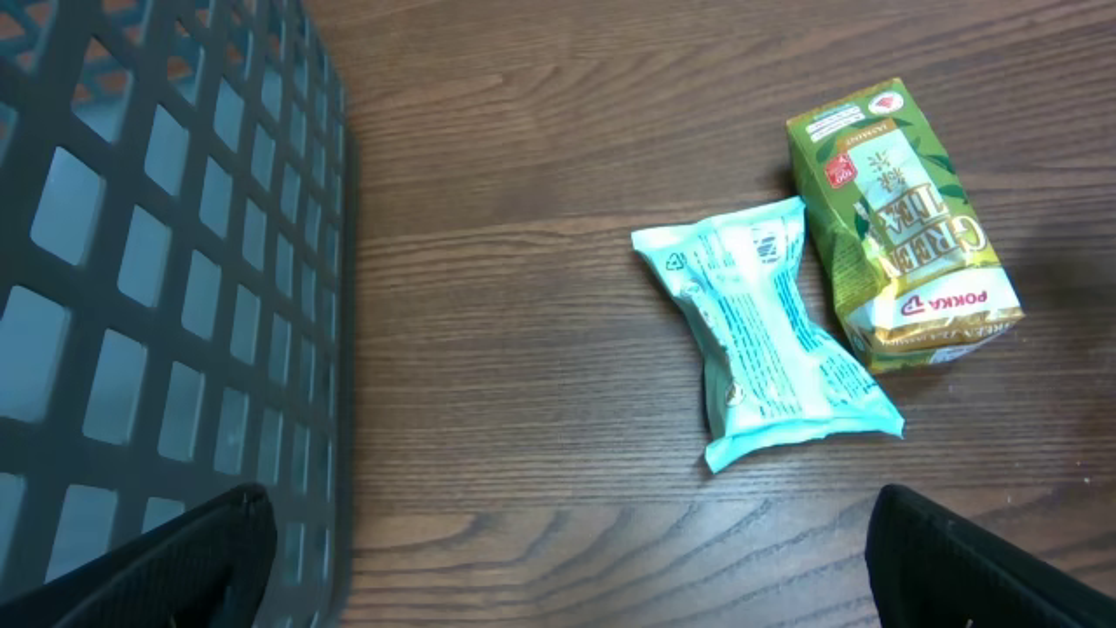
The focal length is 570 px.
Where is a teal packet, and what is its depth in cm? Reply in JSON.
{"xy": [792, 393], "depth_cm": 23.7}
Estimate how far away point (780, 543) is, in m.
0.25
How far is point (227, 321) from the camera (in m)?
0.18
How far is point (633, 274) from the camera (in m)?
0.31
